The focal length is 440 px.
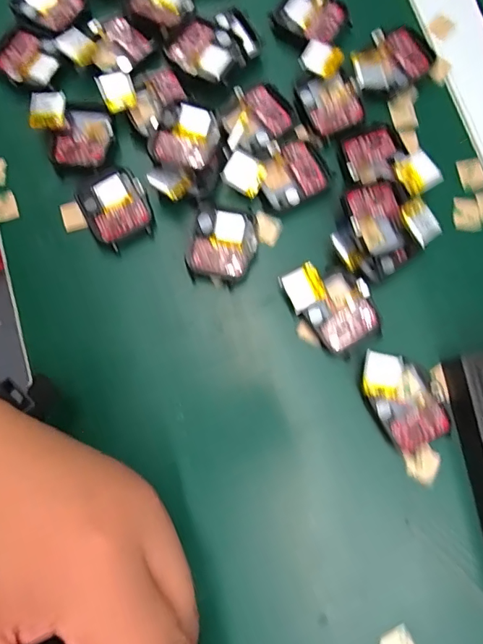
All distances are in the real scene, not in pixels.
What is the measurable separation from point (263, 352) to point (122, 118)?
169 millimetres

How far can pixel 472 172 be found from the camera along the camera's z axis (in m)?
0.276

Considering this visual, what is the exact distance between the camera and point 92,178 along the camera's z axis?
0.877 feet

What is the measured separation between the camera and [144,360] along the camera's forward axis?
263 millimetres

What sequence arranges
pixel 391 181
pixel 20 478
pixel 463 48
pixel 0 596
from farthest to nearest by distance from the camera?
pixel 463 48
pixel 391 181
pixel 20 478
pixel 0 596

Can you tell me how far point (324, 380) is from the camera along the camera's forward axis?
0.861 feet

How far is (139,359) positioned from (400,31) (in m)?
0.261

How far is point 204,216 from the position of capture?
262mm

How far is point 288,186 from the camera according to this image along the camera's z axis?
267 mm

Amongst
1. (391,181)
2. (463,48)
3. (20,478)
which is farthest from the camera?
(463,48)

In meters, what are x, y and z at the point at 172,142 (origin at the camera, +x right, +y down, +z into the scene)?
(-0.041, -0.106, 0.263)

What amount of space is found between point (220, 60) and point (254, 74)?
0.022 metres

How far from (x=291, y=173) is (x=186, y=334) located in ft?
0.381

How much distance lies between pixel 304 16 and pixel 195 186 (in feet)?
0.456

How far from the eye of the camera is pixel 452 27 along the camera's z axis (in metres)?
0.291

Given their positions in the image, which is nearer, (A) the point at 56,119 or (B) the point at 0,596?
(B) the point at 0,596

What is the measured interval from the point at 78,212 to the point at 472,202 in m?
0.240

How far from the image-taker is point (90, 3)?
28.9 cm

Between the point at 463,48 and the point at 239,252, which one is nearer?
the point at 239,252

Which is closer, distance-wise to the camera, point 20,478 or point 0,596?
point 0,596

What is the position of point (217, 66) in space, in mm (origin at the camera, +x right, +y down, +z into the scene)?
(-15, -156, 270)

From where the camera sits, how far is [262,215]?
0.878 feet

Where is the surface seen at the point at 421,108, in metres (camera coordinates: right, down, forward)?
(0.116, -0.138, 0.286)
